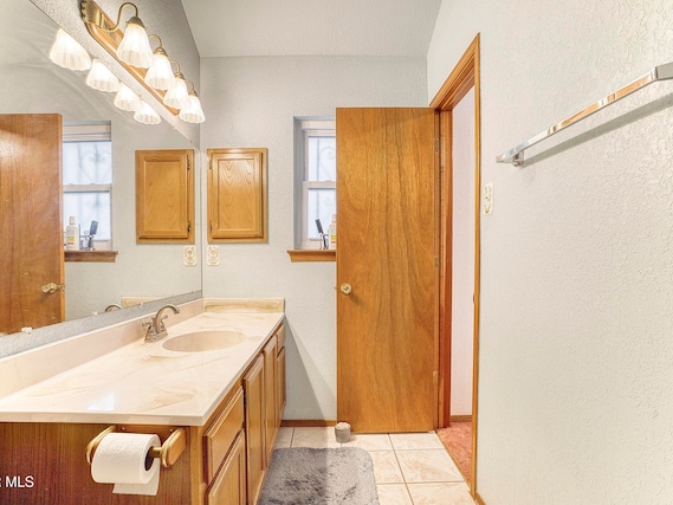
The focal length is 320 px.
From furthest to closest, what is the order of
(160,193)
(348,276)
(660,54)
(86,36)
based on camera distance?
(348,276) → (160,193) → (86,36) → (660,54)

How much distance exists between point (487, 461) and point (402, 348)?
78 cm

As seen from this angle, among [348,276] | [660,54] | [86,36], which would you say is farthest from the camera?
[348,276]

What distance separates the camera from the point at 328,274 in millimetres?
2214

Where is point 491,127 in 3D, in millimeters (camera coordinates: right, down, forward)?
(657, -533, 1367)

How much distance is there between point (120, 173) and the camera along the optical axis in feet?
4.43

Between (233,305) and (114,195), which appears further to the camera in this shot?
(233,305)

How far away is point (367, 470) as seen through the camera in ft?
5.69

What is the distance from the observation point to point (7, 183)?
895 millimetres

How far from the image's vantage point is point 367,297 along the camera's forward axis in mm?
2081

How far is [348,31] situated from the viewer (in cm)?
208

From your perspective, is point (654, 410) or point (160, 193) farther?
point (160, 193)

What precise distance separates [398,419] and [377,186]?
153 centimetres

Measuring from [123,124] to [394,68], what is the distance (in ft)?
5.67

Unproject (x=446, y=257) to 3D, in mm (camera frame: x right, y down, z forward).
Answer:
(724, 31, 2118)

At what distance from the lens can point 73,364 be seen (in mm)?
1076

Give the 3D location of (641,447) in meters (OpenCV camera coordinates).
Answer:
(0.65, 0.42, 0.70)

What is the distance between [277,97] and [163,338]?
5.55ft

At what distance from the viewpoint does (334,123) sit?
2.34m

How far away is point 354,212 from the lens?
208 centimetres

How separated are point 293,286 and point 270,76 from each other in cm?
146

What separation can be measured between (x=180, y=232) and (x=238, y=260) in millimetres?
437

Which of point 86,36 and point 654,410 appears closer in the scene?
point 654,410
